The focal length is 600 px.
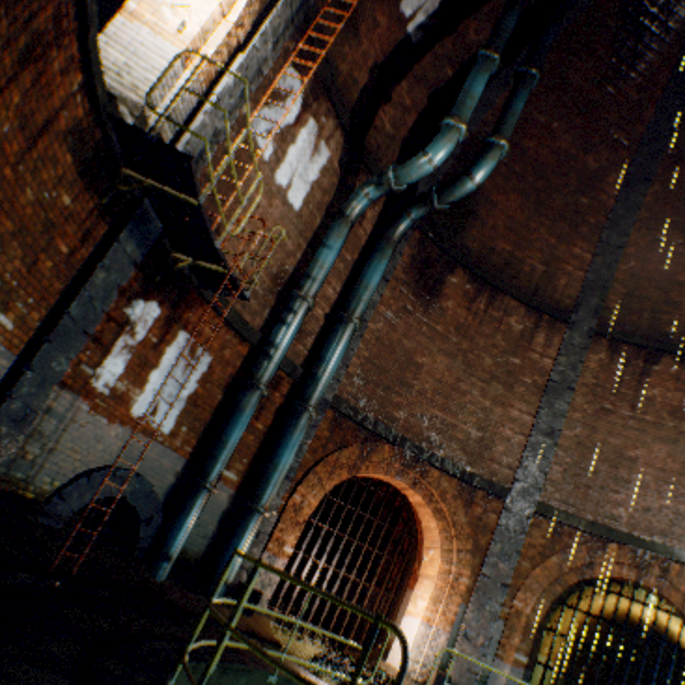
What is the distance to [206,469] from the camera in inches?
413

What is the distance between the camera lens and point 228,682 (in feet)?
23.4

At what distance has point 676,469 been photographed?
12.9 meters

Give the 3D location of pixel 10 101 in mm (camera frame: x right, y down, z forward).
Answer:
(-2741, -1979, 5318)

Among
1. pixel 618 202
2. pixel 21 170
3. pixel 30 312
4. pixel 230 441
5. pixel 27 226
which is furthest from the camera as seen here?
pixel 618 202

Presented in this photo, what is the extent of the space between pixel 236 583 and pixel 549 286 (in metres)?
10.6

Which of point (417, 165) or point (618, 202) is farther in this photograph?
point (618, 202)

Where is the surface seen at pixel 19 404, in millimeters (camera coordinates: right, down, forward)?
(-3846, 767, 7401)

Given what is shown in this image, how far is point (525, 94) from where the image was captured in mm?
13064

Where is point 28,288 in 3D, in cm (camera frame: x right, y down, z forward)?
(-354, -59, 711)

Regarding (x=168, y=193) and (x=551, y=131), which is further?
(x=551, y=131)

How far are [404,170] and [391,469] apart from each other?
640 cm

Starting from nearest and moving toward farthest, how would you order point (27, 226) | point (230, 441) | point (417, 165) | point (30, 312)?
1. point (27, 226)
2. point (30, 312)
3. point (230, 441)
4. point (417, 165)

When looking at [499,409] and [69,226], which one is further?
[499,409]

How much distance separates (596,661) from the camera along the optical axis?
22250 millimetres

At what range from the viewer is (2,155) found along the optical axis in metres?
5.67

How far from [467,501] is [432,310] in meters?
4.64

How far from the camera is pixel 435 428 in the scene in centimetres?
1389

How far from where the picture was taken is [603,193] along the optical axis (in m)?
16.0

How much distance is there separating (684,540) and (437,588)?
538 centimetres

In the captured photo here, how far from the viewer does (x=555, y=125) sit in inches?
622

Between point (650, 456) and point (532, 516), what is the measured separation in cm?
308

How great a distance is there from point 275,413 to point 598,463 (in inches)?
302
